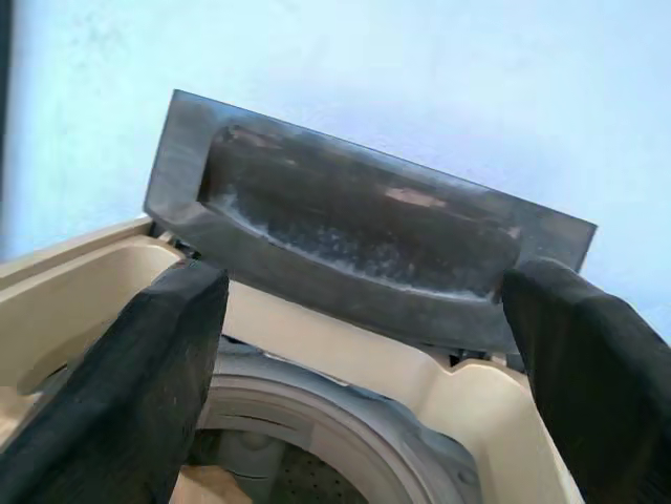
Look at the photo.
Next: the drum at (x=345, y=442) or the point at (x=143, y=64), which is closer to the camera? drum at (x=345, y=442)
